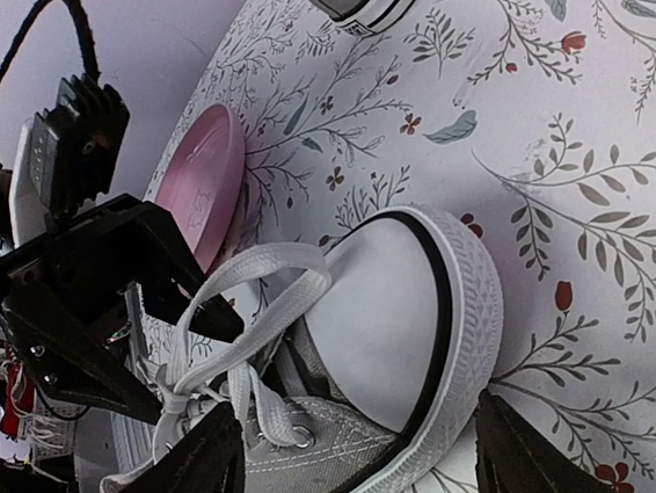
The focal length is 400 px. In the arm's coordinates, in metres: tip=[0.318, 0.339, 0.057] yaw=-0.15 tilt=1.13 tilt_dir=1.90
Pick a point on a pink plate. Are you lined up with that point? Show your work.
Pink plate: at (202, 185)
Where the gripper would land if lowered straight down: (398, 418)
Gap right in the picture ~ -0.247 m
Gap up in the picture ~ 0.207 m
Picture right, in the arm's axes = (cos(yaw), sin(yaw)) = (cos(-0.15), sin(-0.15)) = (0.989, -0.149)
Picture up, in the arm's axes = (-sin(yaw), cos(yaw)) = (0.149, 0.989)
Move = gap right * picture right + gap up * picture up = -0.247 * (0.989, -0.149) + 0.207 * (0.149, 0.989) = (-0.213, 0.242) m
Goal = tip + move = (0.318, 0.339) + (-0.213, 0.242) = (0.105, 0.581) m
Length of the move = sqrt((-0.213)**2 + 0.242**2) = 0.322 m
Lined up (within 0.02 m)? 0.322 >= 0.02, so no
